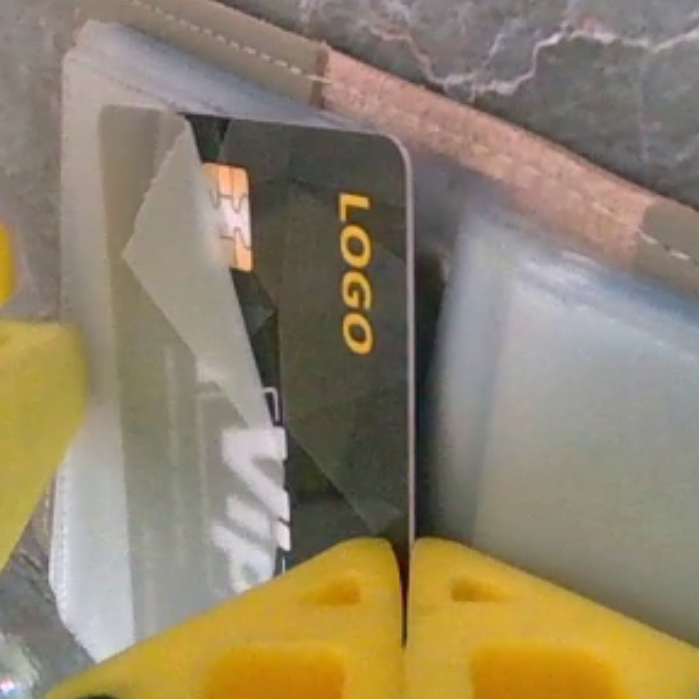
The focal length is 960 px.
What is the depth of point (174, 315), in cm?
11.1
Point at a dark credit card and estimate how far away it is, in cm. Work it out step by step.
Pixel: (310, 200)
Edges: (294, 125), (377, 534)
Apparent size = sqrt((377 - 294)^2 + (534 - 125)^2) = 417 px
Real size ≈ 4.0 cm
Distance from the camera = focal length * real size / apparent size = 960 * 4.0 / 417 = 9.2 cm
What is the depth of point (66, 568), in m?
0.145
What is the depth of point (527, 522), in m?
0.083
